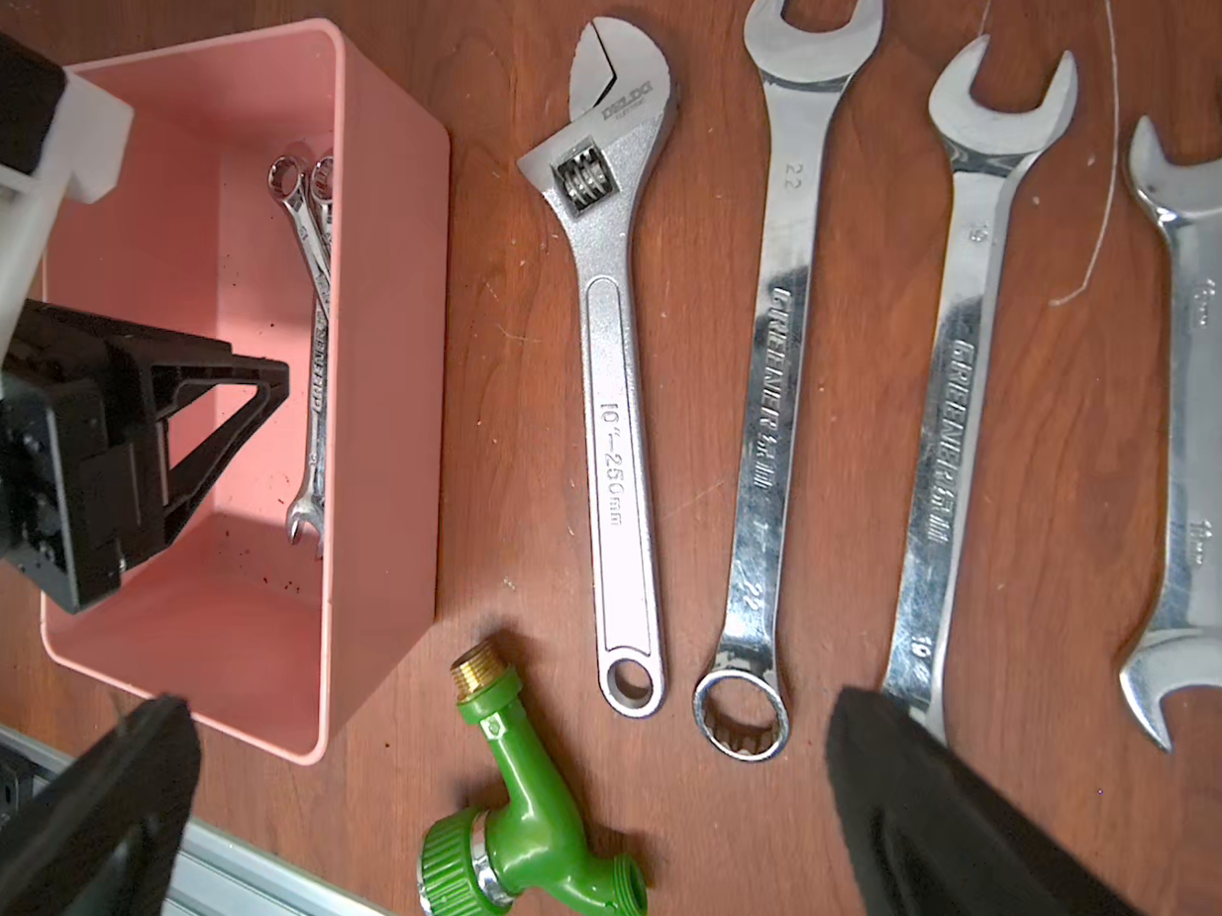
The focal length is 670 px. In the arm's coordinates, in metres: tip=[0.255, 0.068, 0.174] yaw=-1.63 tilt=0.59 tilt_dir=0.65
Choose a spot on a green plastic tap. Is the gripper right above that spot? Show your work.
Green plastic tap: pixel (519, 848)
Spot straight below the gripper: (707, 498)
Gap right in the picture: about -0.066 m
Gap up in the picture: about -0.127 m
Picture right, in the arm's axes = (cos(yaw), sin(yaw)) = (cos(-1.63), sin(-1.63)) = (-0.059, -0.998)
Picture up, in the arm's axes = (-sin(yaw), cos(yaw)) = (0.998, -0.059)
Move = gap right * picture right + gap up * picture up = -0.066 * (-0.059, -0.998) + (-0.127) * (0.998, -0.059) = (-0.123, 0.073) m
Target = tip + move = (0.255, 0.068) + (-0.123, 0.073) = (0.132, 0.141) m
Distance to move = sqrt((-0.123)^2 + 0.073^2) = 0.143 m
Lined up (within 0.02 m)? 0.143 >= 0.02, so no
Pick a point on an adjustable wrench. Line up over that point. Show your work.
Adjustable wrench: pixel (584, 166)
Spot straight below the gripper: (707, 498)
Gap right in the picture: about -0.044 m
Gap up in the picture: about 0.115 m
Picture right, in the arm's axes = (cos(yaw), sin(yaw)) = (cos(-1.63), sin(-1.63)) = (-0.059, -0.998)
Picture up, in the arm's axes = (-sin(yaw), cos(yaw)) = (0.998, -0.059)
Move = gap right * picture right + gap up * picture up = -0.044 * (-0.059, -0.998) + 0.115 * (0.998, -0.059) = (0.117, 0.037) m
Target = tip + move = (0.255, 0.068) + (0.117, 0.037) = (0.372, 0.105) m
Distance to move = sqrt(0.117^2 + 0.037^2) = 0.123 m
Lined up before the move (within 0.02 m)? 0.123 >= 0.02, so no
